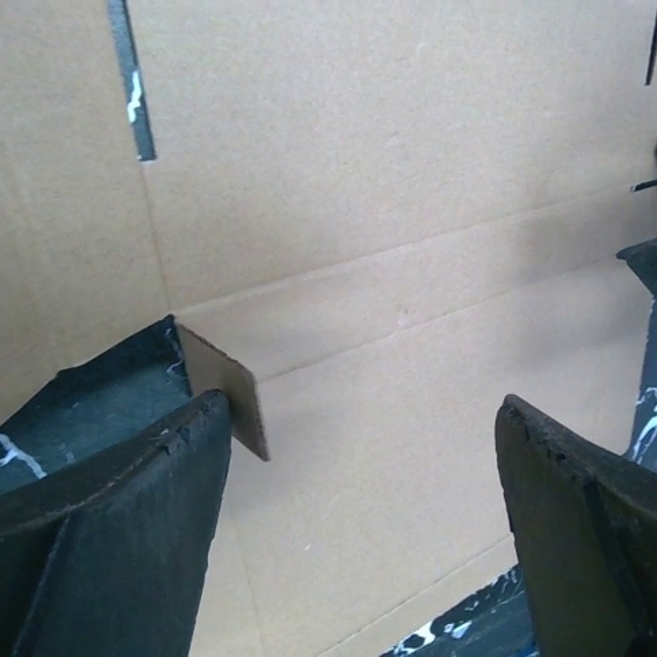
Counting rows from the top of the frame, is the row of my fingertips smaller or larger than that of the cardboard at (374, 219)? Larger
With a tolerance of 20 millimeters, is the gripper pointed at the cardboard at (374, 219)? Yep
